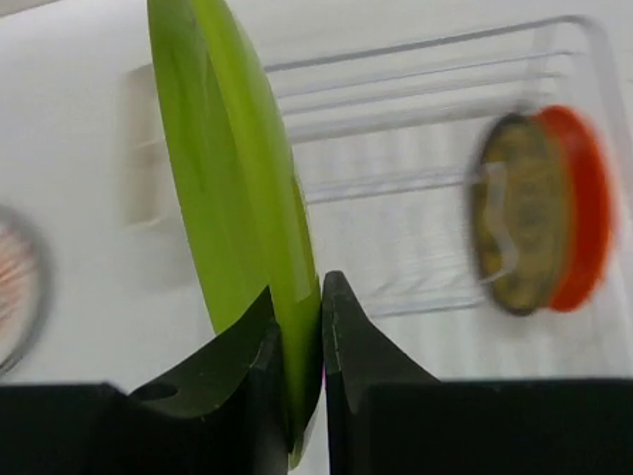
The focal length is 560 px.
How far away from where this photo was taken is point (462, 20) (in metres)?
0.521

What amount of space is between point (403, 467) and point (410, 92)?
51.4cm

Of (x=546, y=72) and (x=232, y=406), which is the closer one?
(x=232, y=406)

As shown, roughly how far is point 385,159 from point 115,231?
273 millimetres

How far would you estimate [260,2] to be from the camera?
1.873 ft

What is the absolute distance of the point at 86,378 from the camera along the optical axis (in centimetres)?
53.1

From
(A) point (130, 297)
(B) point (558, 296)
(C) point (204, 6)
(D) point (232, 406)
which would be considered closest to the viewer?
(D) point (232, 406)

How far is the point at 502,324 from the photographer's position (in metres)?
0.462

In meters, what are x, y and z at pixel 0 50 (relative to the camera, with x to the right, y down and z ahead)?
(-0.359, -0.213, 0.628)

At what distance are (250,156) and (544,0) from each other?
1.649 feet

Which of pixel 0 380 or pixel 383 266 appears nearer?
pixel 383 266

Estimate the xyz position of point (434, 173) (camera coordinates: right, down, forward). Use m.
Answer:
(0.106, -0.058, 0.498)

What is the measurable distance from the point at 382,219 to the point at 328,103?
12.5 centimetres

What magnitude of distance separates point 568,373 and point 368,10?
38.0cm

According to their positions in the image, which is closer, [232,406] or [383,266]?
[232,406]

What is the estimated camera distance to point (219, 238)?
0.220 m

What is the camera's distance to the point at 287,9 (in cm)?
56.3

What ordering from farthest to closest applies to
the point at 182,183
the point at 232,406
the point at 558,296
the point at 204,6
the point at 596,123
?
the point at 596,123 → the point at 558,296 → the point at 182,183 → the point at 204,6 → the point at 232,406

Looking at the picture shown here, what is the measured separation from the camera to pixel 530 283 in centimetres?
38.2

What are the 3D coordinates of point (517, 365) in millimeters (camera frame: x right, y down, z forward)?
(164, 104, 453)

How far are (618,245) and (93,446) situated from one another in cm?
49.7

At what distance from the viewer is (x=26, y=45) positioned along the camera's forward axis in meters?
0.622

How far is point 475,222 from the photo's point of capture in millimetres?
466
